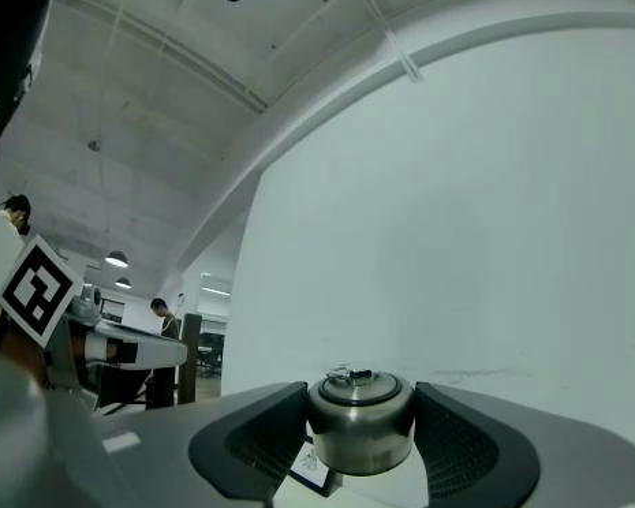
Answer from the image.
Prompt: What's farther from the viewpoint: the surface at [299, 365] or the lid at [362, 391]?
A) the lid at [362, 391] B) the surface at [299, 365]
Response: B)

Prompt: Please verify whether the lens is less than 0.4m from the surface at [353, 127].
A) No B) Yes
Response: A)

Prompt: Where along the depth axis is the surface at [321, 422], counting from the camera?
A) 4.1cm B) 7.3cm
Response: B)

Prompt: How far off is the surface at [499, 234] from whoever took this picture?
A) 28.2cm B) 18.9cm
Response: A)

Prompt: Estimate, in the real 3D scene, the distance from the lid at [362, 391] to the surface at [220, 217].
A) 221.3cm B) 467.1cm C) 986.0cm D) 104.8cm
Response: A)

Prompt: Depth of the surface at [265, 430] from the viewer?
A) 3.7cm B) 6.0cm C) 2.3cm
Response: B)

